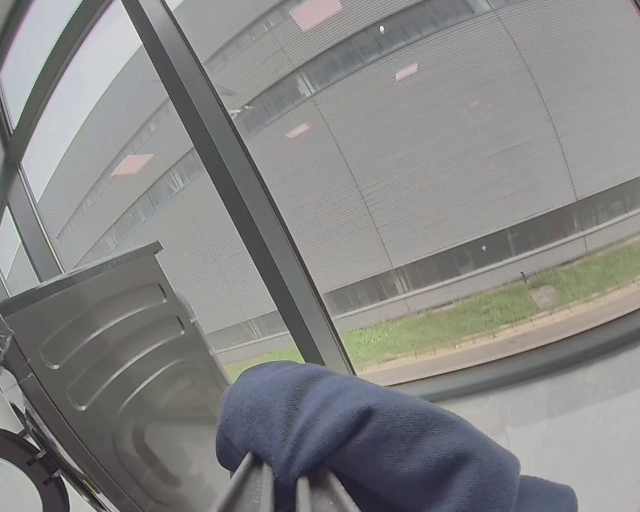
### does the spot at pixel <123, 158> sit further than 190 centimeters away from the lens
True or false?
false

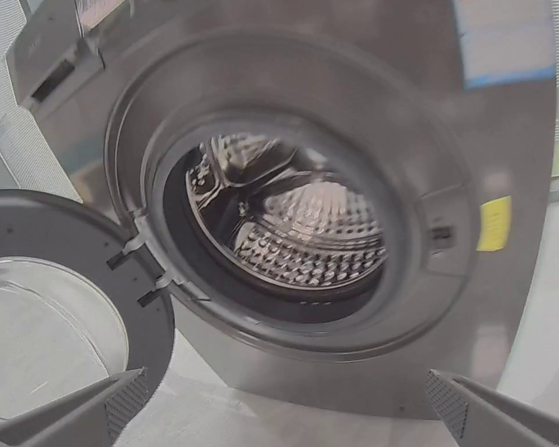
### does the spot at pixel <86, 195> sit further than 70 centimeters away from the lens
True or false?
false

